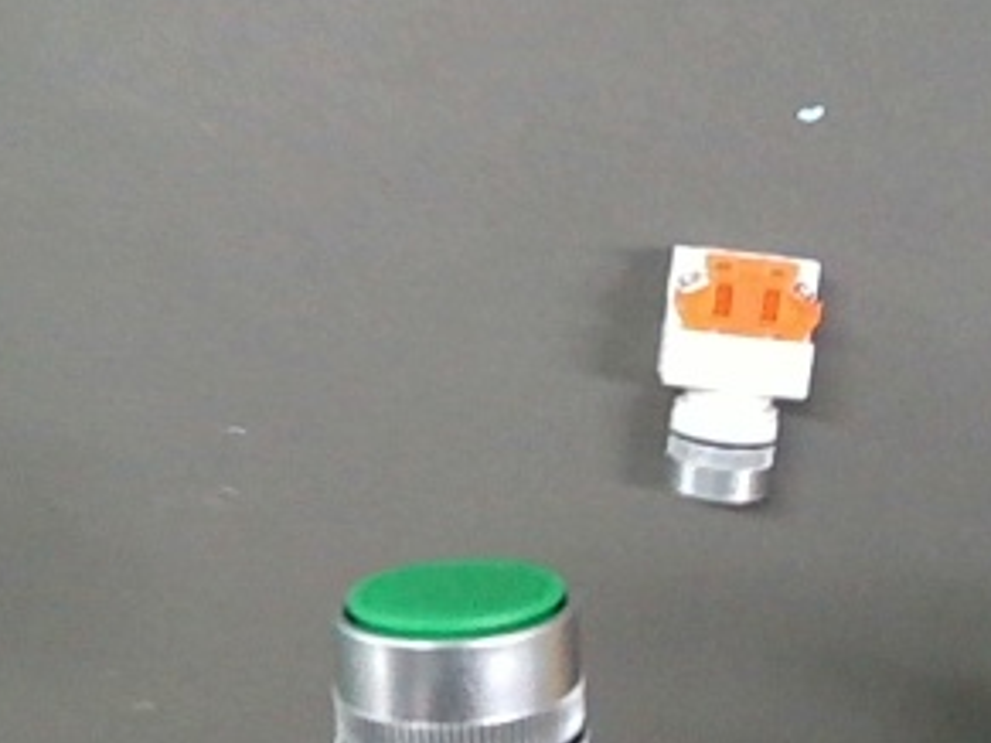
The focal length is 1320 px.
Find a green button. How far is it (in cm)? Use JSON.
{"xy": [451, 598], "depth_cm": 14.3}
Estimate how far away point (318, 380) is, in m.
0.360
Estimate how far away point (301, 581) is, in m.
0.371
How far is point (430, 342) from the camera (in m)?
0.358
